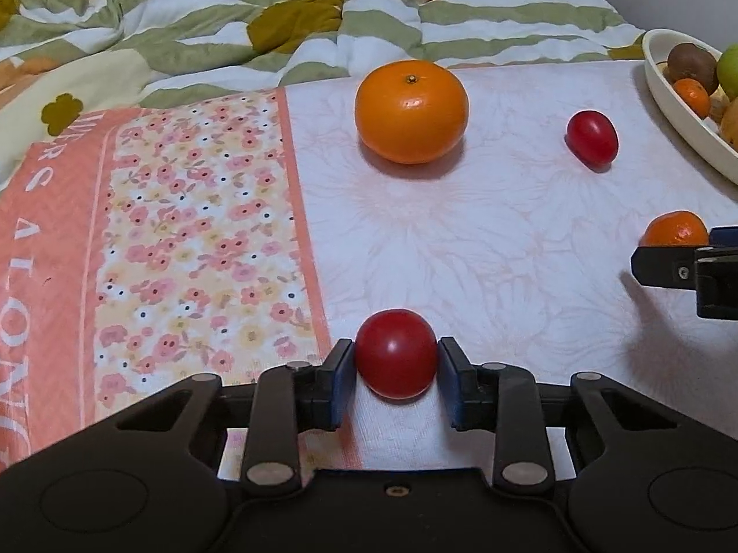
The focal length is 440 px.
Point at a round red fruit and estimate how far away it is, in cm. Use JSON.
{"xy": [396, 360], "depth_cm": 14.5}
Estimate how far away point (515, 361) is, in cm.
17.4
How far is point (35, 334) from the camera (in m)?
0.149
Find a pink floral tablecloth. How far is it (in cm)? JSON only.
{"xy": [179, 219], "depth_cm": 19.4}
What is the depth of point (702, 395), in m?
0.169
